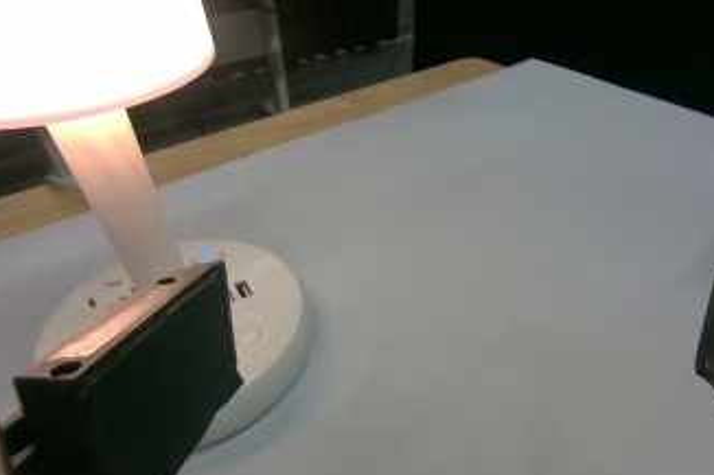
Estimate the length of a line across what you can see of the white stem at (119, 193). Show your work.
Physical size ≈ 2.1 cm
Opposite edges: (92, 207), (149, 179)
Size in pixels = sqrt((149 - 92)^2 + (207 - 179)^2) = 64 px
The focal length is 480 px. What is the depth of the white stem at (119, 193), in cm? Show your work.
Distance = focal length * physical size / size in pixels = 480 * 2.1 / 64 = 15.8 cm
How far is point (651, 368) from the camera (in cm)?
24.4
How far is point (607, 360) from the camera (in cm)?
24.7
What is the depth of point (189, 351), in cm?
7.7
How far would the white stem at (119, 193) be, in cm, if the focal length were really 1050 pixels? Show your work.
Distance = focal length * physical size / size in pixels = 1050 * 2.1 / 64 = 34.5 cm
